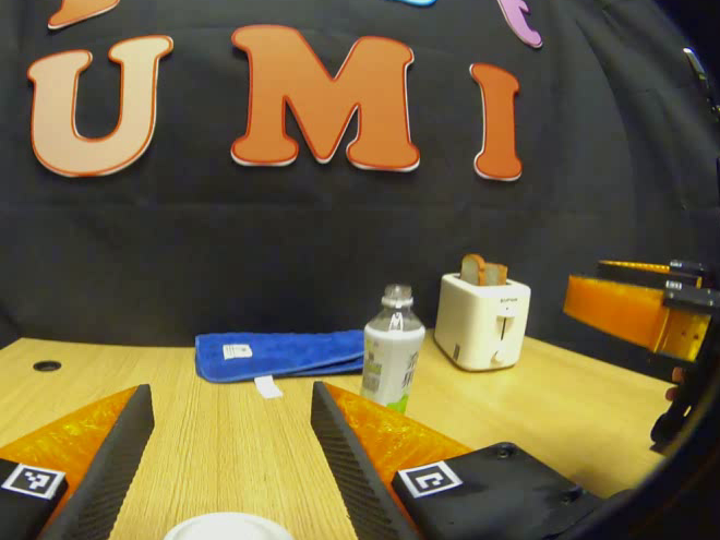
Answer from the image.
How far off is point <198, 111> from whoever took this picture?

Point <198, 111> has a depth from the camera of 535 mm.

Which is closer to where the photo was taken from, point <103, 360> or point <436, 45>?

Point <103, 360> and point <436, 45> differ in depth, and the closer of them is point <103, 360>.

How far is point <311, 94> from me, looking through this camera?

Point <311, 94> sits 583 mm from the camera.

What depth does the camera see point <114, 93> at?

The distance from the camera to point <114, 93> is 469 mm.

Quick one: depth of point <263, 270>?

From the lens, point <263, 270> is about 656 mm away.

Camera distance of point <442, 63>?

The range from the camera to point <442, 63> is 662 mm.

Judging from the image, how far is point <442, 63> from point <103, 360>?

The Euclidean distance from point <442, 63> to point <103, 360> measures 1041 mm.

